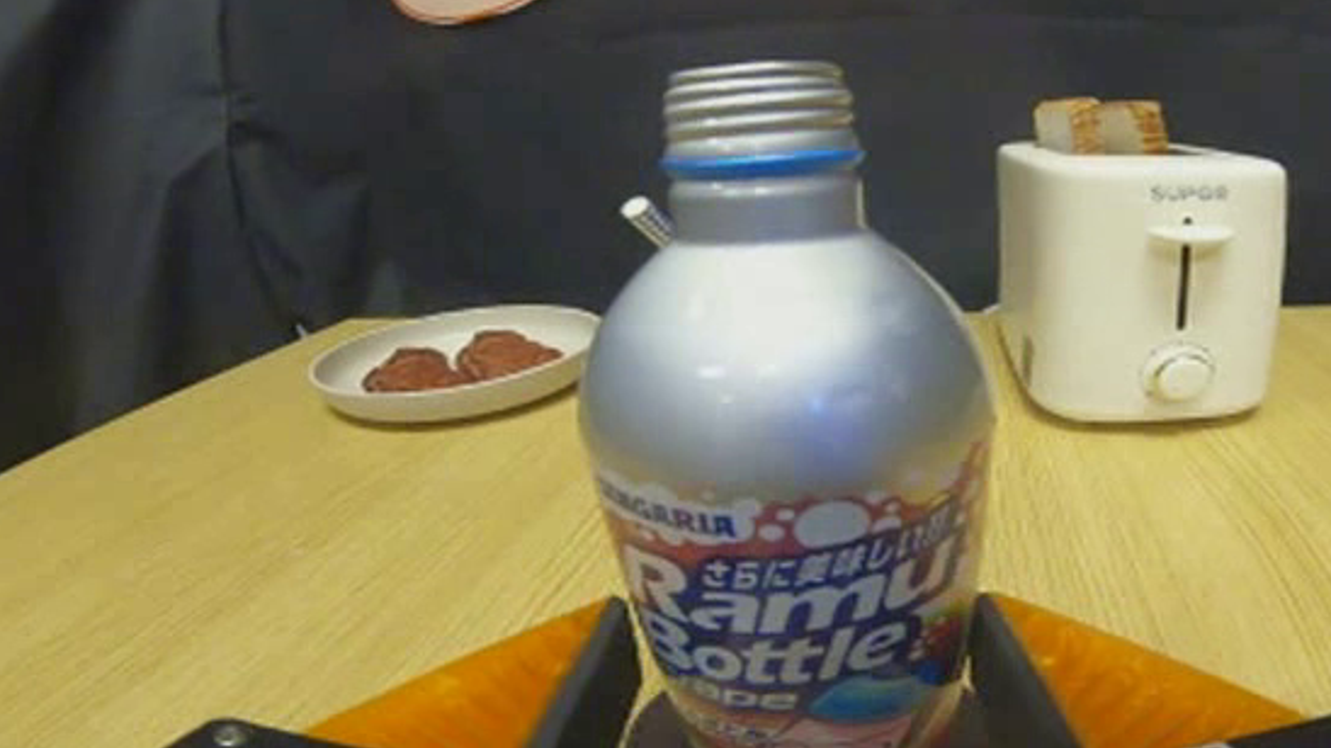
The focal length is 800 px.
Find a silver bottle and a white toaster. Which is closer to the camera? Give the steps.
Silver bottle: at (783, 375), depth ≈ 10.2 cm
White toaster: at (1137, 302), depth ≈ 37.3 cm
Compare the depths: 10.2 < 37.3
Closer: silver bottle
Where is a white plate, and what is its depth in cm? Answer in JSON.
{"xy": [554, 326], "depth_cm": 63.3}
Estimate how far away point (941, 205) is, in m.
0.753
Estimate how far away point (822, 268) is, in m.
0.109
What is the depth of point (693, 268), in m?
0.111
